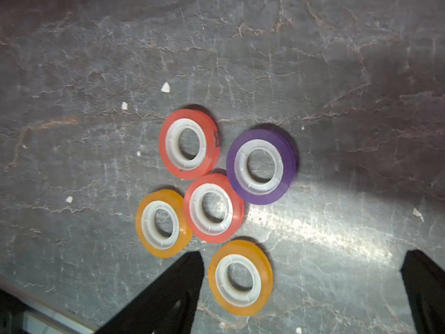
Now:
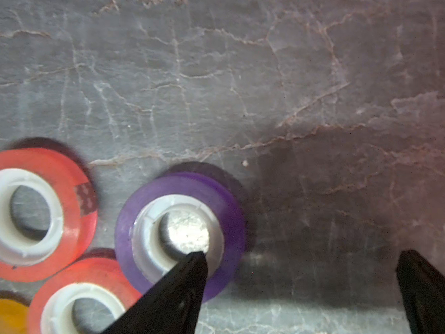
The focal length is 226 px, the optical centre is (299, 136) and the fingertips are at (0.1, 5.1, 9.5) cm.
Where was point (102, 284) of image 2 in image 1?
[220, 186]
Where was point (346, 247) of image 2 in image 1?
[361, 188]
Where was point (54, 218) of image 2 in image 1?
[201, 147]
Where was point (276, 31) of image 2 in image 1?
[328, 49]
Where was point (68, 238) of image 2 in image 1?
[206, 159]
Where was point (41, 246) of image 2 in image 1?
[193, 161]
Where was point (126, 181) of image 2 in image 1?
[236, 132]
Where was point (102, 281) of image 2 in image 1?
[221, 185]
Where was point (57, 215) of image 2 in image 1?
[202, 146]
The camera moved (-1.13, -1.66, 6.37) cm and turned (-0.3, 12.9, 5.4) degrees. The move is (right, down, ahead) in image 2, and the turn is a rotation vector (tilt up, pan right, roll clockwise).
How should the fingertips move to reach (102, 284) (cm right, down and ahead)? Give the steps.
In image 1: (220, 186)
Lens distortion: small
With the camera's turn undone = (220, 186) rotated by (0.3, -12.9, -5.4) degrees = (163, 201)
Parallax in y = 201 - 284 = -83 px
Pixels from centre = 201 - 136 = 65 px
Depth = (focal length * move down - pixels from centre * move ahead) / parallax = (226 * (-1.66) - 65 * 6.37) / (-83) = (-375.16 - 414.05) / (-83) = -789.21 / (-83) = 9.5 cm
Right of the camera ≈ -8.3 cm
Down from the camera ≈ 5.8 cm
Offset = (right, down, depth) - fingertips = (-8.3, 5.8, 9.5) - (0.1, 5.1, 9.5) = (-8.4, 0.7, 0.0) cm
Is that point where the fingertips would close? no
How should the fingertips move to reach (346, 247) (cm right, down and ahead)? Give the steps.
In image 1: (361, 188)
Lens distortion: small
With the camera's turn undone = (361, 188) rotated by (0.3, -12.9, -5.4) degrees = (313, 181)
Parallax in y = 181 - 247 = -66 px
Pixels from centre = 181 - 136 = 45 px
Depth = (focal length * move down - pixels from centre * move ahead) / parallax = (226 * (-1.66) - 45 * 6.37) / (-66) = (-375.16 - 286.65) / (-66) = -661.81 / (-66) = 10.0 cm
Right of the camera ≈ 2.1 cm
Down from the camera ≈ 4.6 cm
Offset = (right, down, depth) - fingertips = (2.1, 4.6, 10.0) - (0.1, 5.1, 9.5) = (2.0, -0.5, 0.5) cm
Is that point where the fingertips would close? maybe
